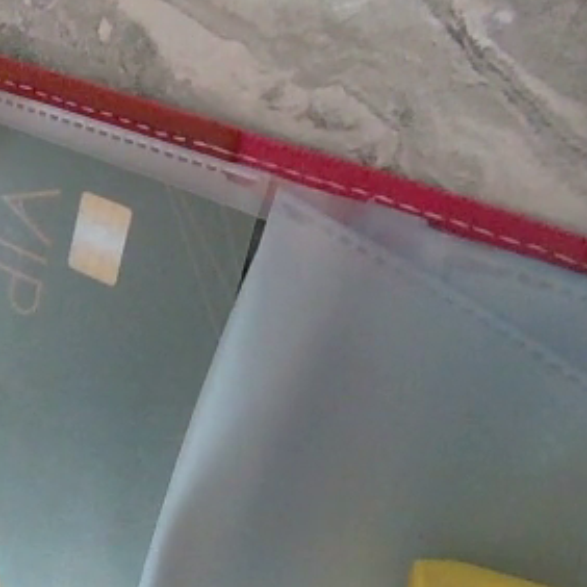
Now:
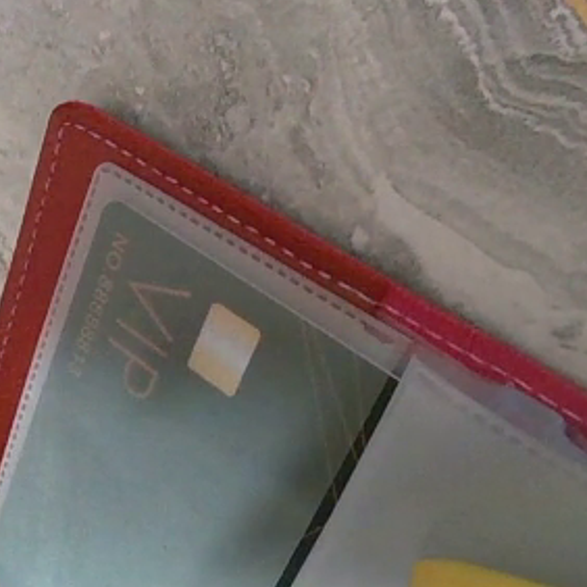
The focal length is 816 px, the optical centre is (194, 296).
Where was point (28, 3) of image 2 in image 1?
out of view
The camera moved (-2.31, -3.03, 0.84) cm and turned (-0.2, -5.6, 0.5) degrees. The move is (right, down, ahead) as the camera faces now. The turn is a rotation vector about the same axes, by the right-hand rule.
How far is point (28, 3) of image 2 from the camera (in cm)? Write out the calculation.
In image 1: out of view, so can't triangulate
Depth ≈ 13.3 cm
